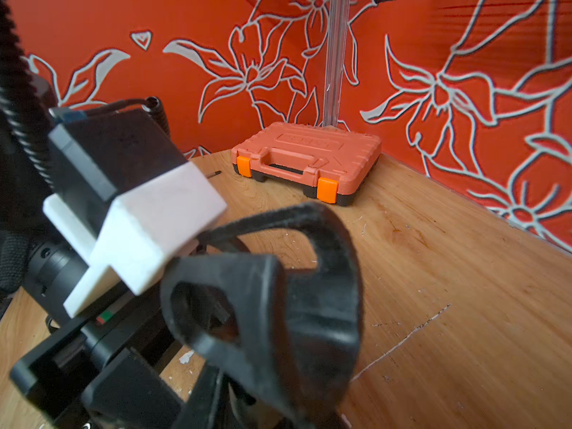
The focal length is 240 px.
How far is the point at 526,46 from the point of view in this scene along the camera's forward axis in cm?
36.2

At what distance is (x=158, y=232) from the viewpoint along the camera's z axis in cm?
6.5

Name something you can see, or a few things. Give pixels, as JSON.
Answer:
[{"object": "black microphone clip", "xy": [298, 296]}]

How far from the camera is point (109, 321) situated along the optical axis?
0.348 feet

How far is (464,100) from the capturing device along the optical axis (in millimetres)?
447

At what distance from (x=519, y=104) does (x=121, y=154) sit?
51.6 centimetres

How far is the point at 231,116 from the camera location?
2.166 ft

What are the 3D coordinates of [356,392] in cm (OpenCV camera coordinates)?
(6.2, 15.0, 23.0)

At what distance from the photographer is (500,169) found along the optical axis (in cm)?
42.8

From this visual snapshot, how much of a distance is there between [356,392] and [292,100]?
673 mm

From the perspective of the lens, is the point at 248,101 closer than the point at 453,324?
No

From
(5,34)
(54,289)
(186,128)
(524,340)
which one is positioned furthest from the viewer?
(186,128)

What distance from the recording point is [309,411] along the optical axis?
0.186ft

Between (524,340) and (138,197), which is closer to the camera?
(138,197)

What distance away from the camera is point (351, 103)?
0.701 m

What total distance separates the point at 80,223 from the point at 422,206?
469mm

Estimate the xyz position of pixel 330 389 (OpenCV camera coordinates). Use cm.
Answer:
(1.1, 4.2, 6.4)

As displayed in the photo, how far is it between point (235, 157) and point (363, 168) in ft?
0.852
